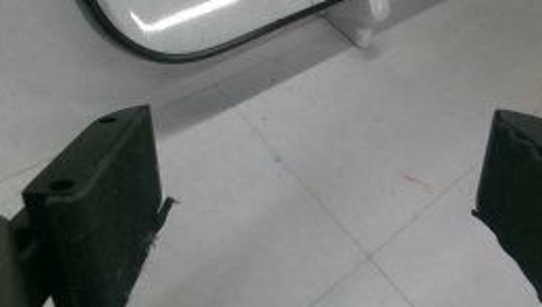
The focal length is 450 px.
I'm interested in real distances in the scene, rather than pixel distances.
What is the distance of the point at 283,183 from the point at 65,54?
0.101m

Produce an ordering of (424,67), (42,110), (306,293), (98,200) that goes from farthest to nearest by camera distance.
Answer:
(424,67), (42,110), (306,293), (98,200)

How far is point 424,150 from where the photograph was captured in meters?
0.190

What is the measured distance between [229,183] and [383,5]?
0.348ft

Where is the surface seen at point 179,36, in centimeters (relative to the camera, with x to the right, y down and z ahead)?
(-3.0, -3.9, 15.6)

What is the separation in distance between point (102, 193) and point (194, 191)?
0.080 m

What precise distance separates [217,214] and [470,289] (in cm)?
9.4

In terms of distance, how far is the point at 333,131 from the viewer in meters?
0.187

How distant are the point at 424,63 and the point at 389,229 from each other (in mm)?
99

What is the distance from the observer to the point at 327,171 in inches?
6.88

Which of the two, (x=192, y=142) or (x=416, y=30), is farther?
(x=416, y=30)

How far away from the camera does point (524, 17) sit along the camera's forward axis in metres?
0.264

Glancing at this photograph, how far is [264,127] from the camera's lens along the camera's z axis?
0.596ft

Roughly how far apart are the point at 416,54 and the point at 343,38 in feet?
0.125

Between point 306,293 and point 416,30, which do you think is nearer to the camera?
point 306,293

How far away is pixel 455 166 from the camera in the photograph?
0.188 metres

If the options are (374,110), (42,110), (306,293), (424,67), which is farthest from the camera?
(424,67)

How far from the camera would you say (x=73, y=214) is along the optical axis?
0.073m

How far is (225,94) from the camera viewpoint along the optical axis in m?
0.188

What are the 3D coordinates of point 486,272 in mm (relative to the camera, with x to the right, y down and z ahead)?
(80, 44, 161)

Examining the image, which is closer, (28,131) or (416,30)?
(28,131)

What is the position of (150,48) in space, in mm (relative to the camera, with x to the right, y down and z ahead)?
(-39, -34, 151)

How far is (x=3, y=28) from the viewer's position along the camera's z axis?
0.187 metres
